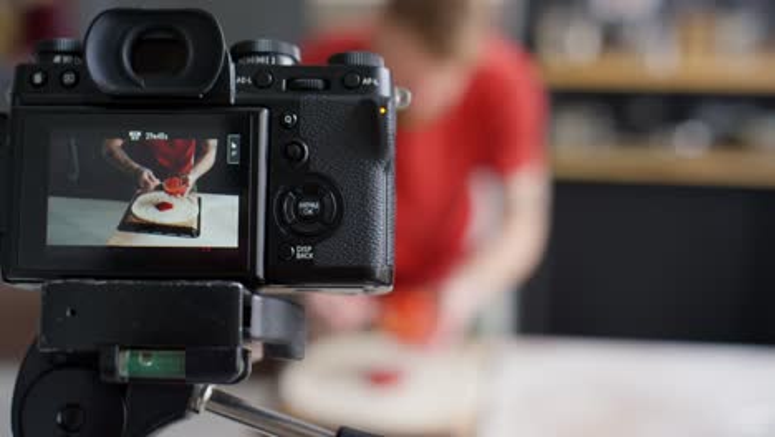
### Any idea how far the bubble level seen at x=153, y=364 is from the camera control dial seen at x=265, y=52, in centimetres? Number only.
11.4

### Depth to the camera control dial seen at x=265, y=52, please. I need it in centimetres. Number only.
56.3

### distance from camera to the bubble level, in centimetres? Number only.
54.5

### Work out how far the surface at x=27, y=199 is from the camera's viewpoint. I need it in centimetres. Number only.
55.7

